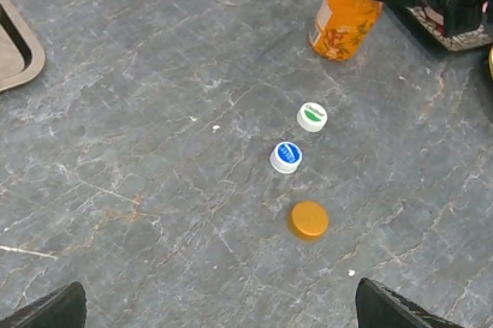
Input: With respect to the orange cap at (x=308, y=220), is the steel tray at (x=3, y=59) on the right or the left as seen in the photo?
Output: left
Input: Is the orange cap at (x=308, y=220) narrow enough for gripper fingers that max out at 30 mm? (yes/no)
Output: no
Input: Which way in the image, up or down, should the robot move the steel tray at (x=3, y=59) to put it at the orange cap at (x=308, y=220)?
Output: down
